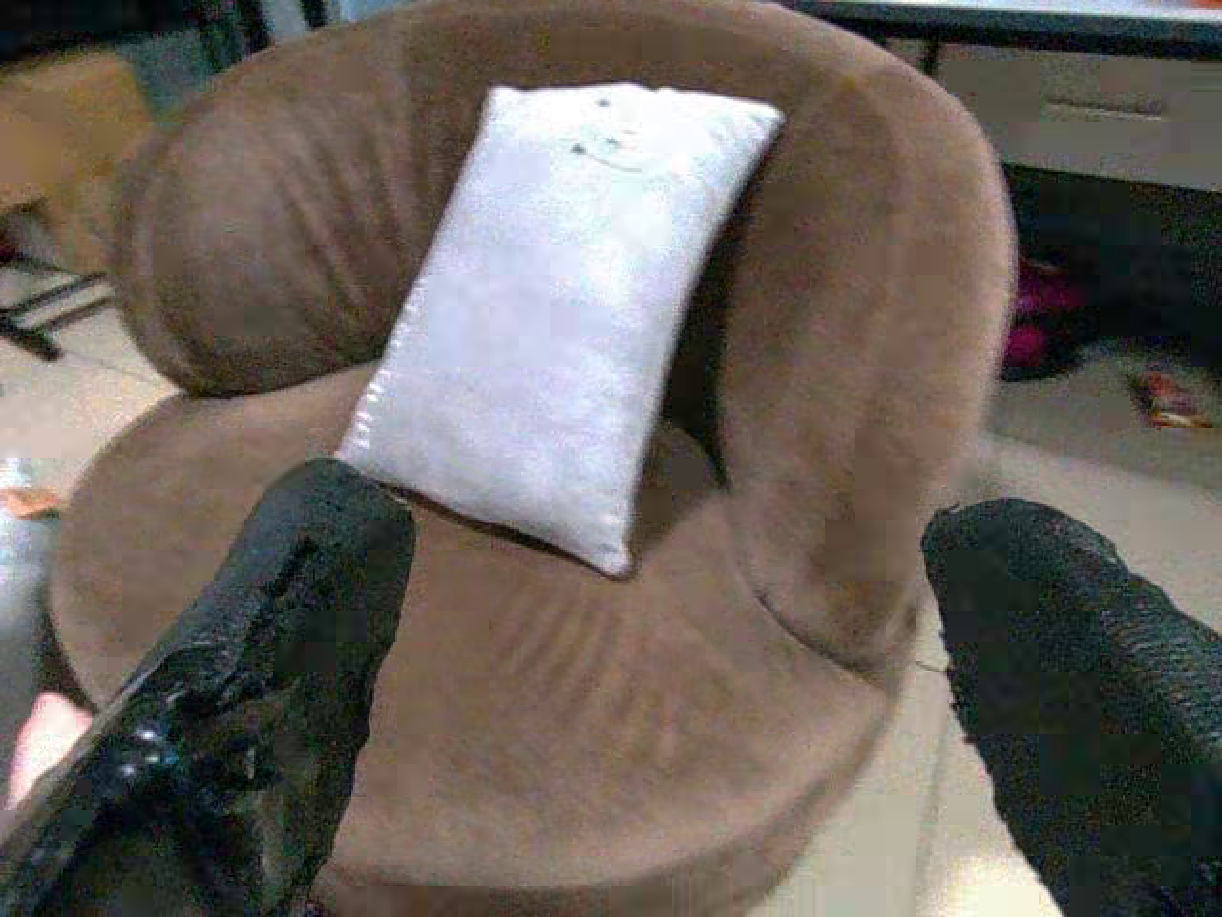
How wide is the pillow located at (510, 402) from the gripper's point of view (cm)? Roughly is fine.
23 cm
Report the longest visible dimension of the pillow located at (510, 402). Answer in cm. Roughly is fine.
Approximately 39 cm.
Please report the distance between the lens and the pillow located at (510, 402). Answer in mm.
It's about 595 mm away.
